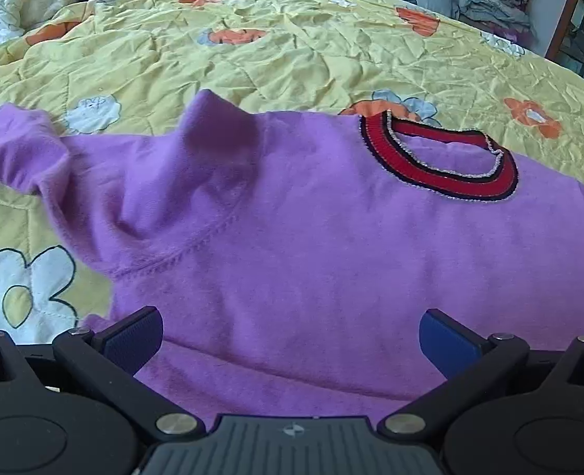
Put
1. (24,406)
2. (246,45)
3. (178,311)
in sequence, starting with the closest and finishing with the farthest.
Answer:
(24,406)
(178,311)
(246,45)

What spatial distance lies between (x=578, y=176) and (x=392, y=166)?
0.29 metres

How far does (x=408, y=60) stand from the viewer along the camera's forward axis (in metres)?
0.51

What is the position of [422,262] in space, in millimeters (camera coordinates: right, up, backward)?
(98, -19, -282)

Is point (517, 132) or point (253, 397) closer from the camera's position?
point (253, 397)

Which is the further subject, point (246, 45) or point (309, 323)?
point (246, 45)

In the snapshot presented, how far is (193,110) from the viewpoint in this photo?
27.0 cm

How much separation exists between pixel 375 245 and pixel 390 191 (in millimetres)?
57

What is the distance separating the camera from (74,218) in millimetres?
256

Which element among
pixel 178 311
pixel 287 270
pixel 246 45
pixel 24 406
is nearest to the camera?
pixel 24 406

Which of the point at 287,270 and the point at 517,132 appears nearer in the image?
the point at 287,270

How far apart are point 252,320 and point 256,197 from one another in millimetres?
101

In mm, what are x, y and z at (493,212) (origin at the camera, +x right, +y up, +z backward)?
(177, 20, -310)

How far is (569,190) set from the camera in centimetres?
34.1

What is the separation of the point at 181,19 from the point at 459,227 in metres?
0.51

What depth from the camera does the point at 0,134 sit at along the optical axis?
0.30m

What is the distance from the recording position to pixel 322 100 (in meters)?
0.41

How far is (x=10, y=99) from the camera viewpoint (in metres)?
0.35

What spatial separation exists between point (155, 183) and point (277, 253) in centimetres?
10.0

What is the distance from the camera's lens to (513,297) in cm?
26.5

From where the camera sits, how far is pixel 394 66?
486mm

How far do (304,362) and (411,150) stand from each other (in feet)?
0.71

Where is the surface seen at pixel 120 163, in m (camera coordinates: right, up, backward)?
(-0.145, 0.062, -0.303)
